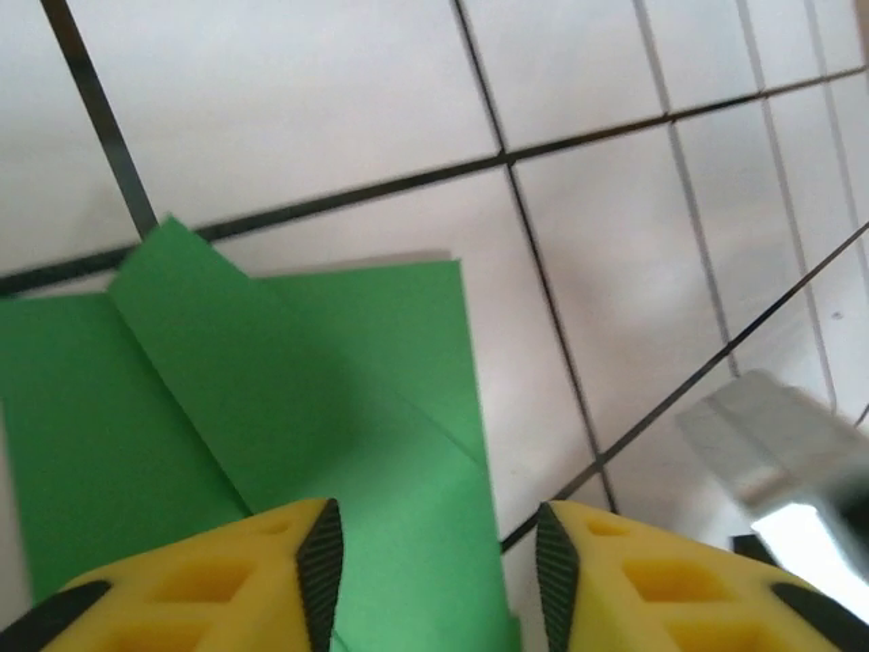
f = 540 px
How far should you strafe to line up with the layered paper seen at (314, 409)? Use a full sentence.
In the left-right direction, the layered paper seen at (314, 409) is displaced from the claw by 2.7 cm to the left.
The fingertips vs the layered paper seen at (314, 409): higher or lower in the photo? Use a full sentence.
In the photo, the fingertips appear lower than the layered paper seen at (314, 409).
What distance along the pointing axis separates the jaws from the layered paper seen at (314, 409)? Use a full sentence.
The approach-axis offset between the TCP and the layered paper seen at (314, 409) is 2.8 cm.
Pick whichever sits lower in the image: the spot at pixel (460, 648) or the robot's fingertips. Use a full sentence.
In the image, the spot at pixel (460, 648) appears lower than the robot's fingertips.
